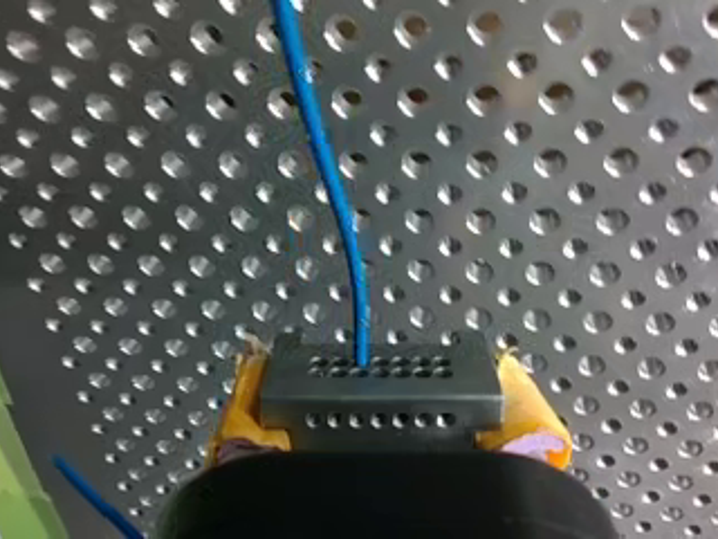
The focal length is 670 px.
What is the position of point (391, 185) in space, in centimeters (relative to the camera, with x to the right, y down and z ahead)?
(1.1, -2.7, 22.0)

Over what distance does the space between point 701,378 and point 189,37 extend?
0.206 m

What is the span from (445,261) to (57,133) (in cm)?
13.6

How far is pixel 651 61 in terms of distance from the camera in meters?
0.184

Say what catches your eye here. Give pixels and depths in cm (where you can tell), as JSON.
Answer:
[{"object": "blue cable", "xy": [339, 203]}, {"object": "dark connector block", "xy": [382, 380], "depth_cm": 11.5}]

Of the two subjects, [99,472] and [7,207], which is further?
[99,472]

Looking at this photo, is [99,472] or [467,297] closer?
[467,297]

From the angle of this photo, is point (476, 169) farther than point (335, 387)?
Yes

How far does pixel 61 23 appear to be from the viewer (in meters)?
0.206

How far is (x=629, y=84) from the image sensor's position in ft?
0.618

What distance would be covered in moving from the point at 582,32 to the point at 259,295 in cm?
14.0

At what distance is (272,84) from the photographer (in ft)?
0.674

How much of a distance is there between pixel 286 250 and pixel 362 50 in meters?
0.075

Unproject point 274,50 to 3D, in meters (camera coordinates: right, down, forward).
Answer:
(-0.025, -0.064, 0.200)

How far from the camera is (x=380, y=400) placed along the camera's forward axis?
111 mm

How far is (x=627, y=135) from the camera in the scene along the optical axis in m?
0.196

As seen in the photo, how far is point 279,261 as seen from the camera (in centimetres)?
24.1

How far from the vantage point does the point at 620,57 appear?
0.606 feet
